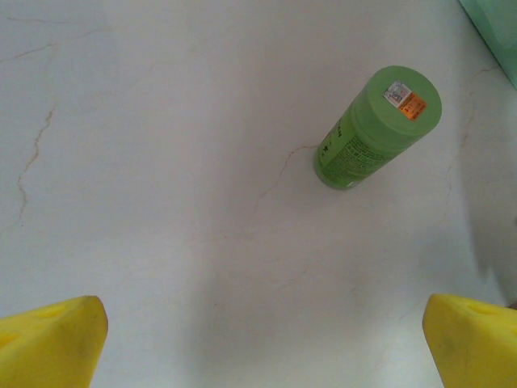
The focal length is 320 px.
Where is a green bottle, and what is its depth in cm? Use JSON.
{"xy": [396, 111], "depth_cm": 18.8}
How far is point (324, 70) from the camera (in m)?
0.32
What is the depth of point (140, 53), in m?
0.30
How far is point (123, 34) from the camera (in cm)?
30.2
